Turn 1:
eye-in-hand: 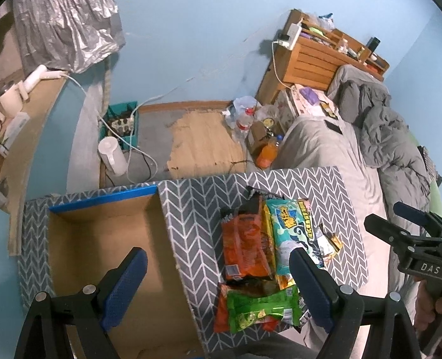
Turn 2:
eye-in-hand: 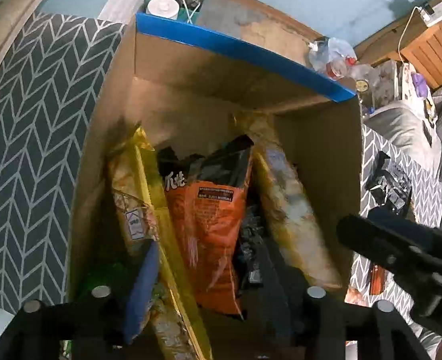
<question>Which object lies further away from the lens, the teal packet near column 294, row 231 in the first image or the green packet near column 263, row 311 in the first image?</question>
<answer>the teal packet</answer>
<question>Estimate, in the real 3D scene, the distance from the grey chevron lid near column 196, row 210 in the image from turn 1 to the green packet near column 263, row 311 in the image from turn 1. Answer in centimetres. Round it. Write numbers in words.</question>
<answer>twenty-four centimetres</answer>
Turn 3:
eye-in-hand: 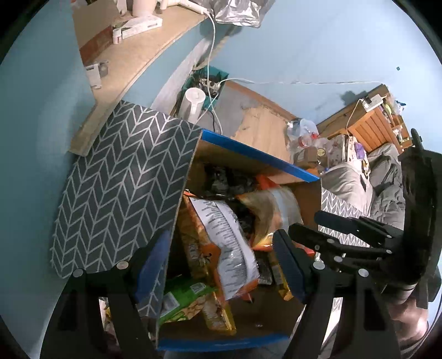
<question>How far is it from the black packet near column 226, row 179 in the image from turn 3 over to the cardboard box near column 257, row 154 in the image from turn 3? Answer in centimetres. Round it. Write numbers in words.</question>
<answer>seven centimetres</answer>
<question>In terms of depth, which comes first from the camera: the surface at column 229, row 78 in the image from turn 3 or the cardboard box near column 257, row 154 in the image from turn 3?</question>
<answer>the cardboard box near column 257, row 154 in the image from turn 3</answer>
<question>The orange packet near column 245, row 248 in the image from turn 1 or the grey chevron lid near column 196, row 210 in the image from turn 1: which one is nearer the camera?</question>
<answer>the orange packet</answer>
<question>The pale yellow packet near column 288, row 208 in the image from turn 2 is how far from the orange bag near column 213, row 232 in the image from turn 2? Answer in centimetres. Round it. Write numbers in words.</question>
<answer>seven centimetres</answer>
